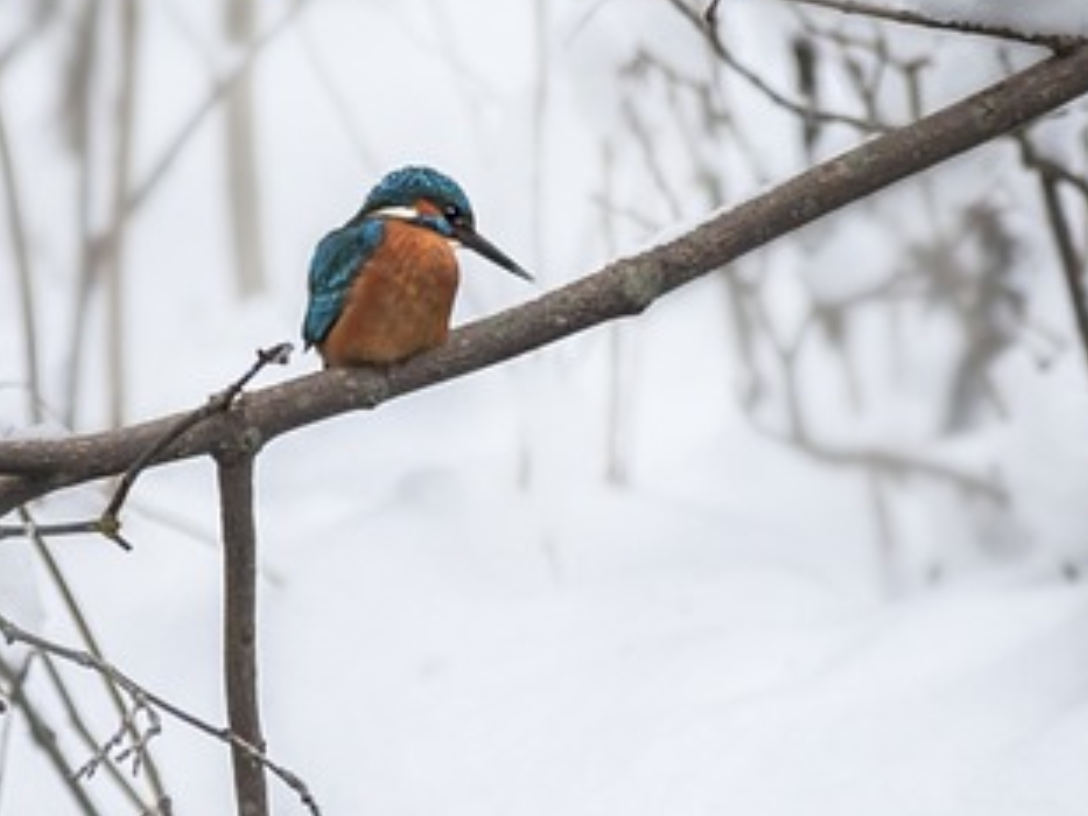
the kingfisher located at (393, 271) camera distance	1.4 m
